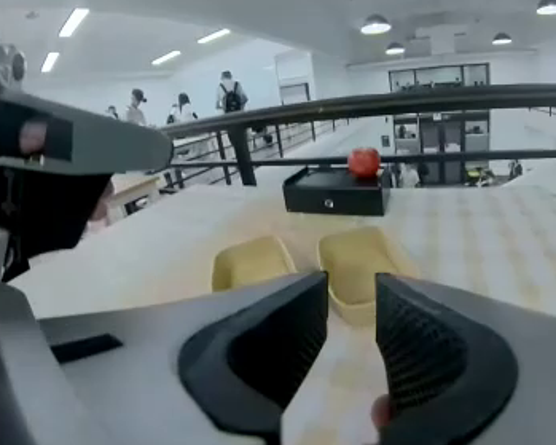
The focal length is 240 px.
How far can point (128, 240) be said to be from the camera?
1.994 ft

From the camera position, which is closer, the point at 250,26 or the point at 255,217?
the point at 255,217

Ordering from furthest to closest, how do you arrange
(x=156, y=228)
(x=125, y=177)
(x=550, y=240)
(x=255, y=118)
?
(x=125, y=177) → (x=255, y=118) → (x=156, y=228) → (x=550, y=240)

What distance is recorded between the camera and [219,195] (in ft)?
2.626

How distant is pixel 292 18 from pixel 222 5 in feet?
5.662

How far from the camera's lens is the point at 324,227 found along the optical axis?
19.49 inches

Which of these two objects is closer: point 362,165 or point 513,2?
point 362,165

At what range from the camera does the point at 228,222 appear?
595 millimetres

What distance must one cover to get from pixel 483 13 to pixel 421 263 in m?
7.320

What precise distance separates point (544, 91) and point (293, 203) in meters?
0.789

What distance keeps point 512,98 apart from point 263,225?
765 mm

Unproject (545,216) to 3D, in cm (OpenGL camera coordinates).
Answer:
(55.8, -2.8, -32.7)

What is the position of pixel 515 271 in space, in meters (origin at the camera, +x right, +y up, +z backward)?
(0.354, -0.104, -0.271)

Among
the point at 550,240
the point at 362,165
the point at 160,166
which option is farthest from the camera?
the point at 362,165

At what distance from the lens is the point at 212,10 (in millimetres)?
2332

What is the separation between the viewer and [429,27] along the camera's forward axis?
13.368 feet

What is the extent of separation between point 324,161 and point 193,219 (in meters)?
0.500

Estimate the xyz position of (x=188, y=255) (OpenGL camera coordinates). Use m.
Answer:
(-0.172, -0.067, -0.490)

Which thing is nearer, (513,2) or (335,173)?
(335,173)

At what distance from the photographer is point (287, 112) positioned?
32.25 inches

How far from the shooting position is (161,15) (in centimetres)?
197.9

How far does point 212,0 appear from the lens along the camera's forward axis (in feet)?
7.418

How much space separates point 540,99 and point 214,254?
36.87 inches
